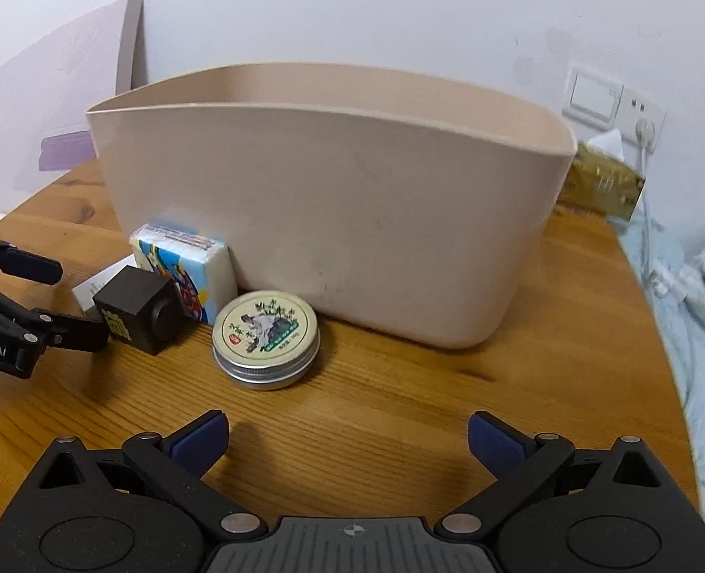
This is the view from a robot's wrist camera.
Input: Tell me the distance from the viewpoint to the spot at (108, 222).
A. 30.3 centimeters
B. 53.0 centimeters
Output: A
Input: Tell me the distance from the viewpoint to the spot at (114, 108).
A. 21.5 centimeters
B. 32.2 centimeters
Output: A
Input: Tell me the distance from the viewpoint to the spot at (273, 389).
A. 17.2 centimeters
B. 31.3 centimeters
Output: A
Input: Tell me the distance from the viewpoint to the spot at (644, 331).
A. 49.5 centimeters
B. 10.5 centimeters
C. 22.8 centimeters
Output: C
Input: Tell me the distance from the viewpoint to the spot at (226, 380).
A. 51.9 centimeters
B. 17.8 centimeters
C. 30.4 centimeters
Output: B
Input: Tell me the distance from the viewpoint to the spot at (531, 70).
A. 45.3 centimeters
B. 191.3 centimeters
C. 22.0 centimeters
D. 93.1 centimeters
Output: A
